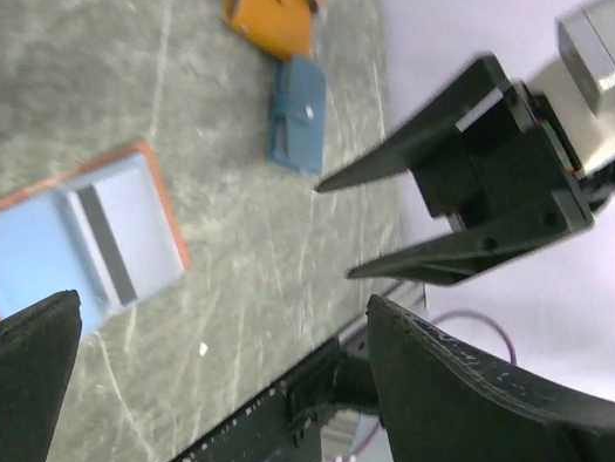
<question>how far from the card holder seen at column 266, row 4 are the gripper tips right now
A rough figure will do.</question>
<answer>39 centimetres</answer>
